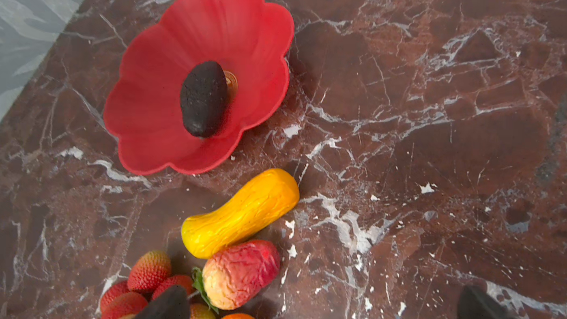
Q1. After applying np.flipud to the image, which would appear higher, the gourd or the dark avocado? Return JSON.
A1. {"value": "the gourd"}

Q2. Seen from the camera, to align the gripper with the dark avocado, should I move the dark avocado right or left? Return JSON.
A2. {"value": "right"}

